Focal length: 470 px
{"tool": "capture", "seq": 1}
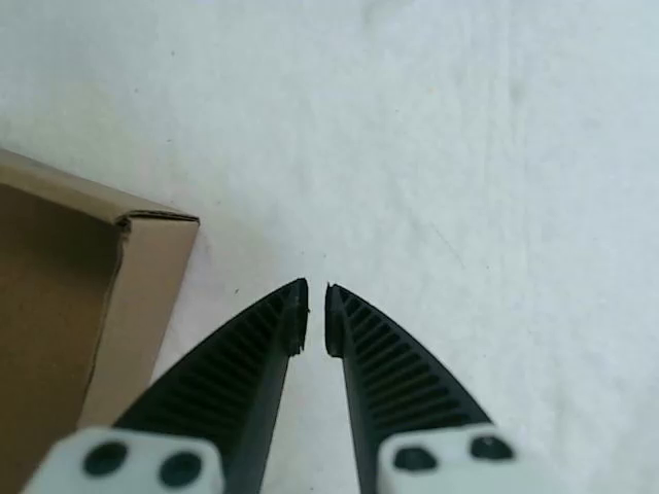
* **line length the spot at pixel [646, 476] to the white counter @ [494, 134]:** 13.1 cm
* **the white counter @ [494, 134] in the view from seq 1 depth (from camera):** 16.2 cm
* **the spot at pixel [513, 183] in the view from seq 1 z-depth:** 16.1 cm
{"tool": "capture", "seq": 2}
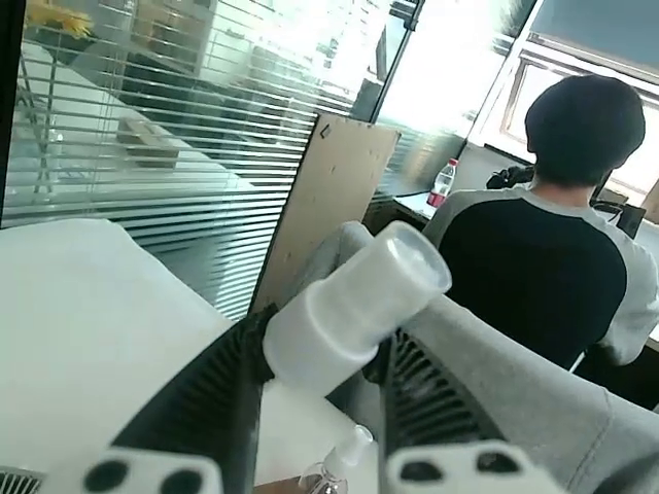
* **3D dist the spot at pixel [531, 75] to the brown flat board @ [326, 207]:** 106.8 cm
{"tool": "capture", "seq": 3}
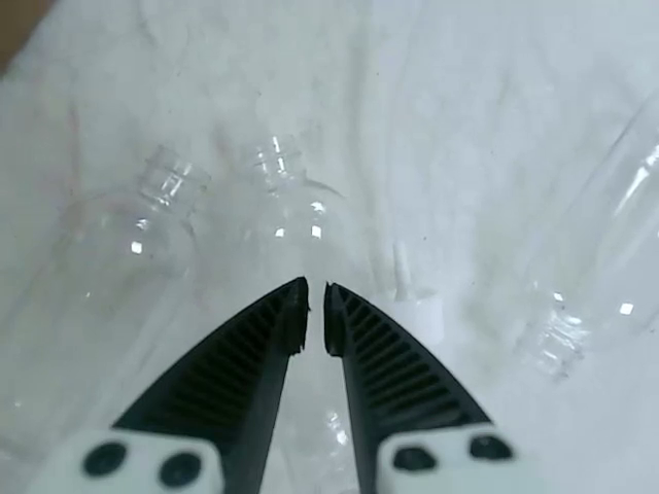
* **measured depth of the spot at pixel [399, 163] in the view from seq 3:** 17.0 cm
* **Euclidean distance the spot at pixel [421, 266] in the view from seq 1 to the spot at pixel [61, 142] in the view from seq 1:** 14.0 cm
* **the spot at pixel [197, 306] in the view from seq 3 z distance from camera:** 16.9 cm
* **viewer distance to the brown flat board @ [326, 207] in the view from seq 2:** 111.0 cm
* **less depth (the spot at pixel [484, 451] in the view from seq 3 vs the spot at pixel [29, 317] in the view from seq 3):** the spot at pixel [484, 451] in the view from seq 3
